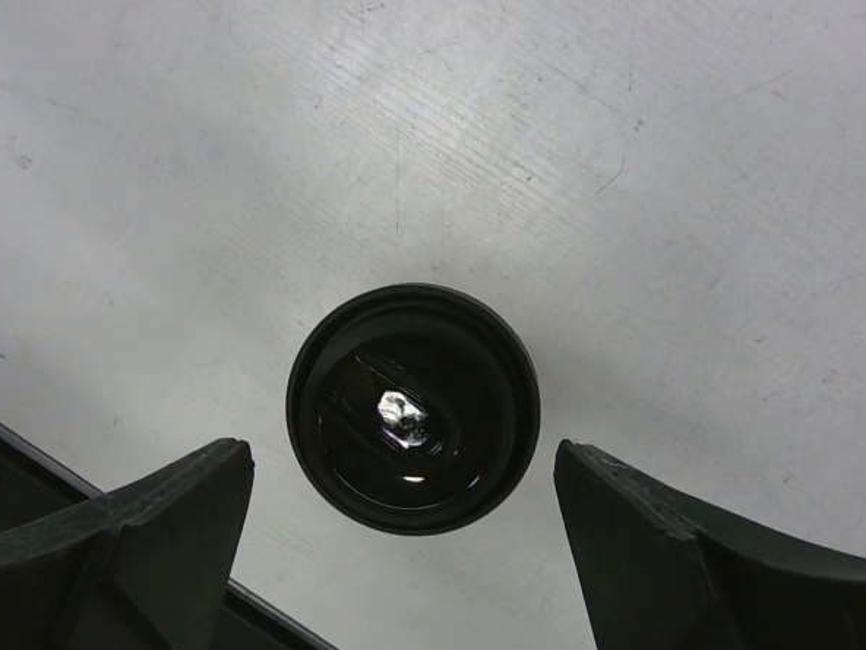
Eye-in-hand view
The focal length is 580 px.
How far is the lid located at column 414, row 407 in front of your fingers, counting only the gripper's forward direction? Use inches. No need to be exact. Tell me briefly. Close to 1 inch.
